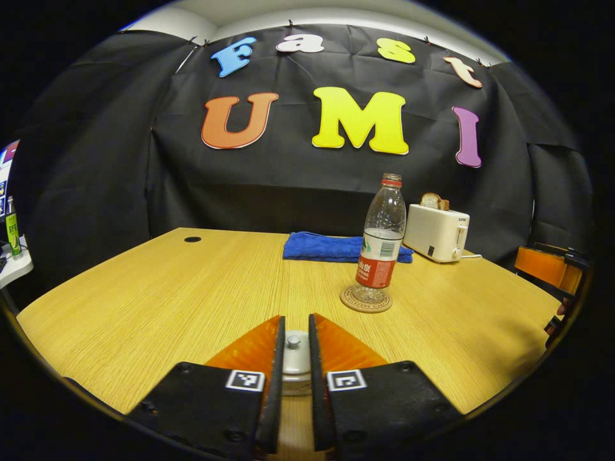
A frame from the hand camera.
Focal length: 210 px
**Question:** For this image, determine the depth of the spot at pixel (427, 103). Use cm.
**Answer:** The range from the camera to the spot at pixel (427, 103) is 53.8 cm.

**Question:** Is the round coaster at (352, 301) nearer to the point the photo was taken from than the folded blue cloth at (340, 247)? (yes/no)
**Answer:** yes

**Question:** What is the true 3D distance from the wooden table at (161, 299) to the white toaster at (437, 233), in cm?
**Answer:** The straight-line distance between the wooden table at (161, 299) and the white toaster at (437, 233) is 61.6 cm.

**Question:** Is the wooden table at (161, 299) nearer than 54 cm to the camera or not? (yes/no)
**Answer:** yes

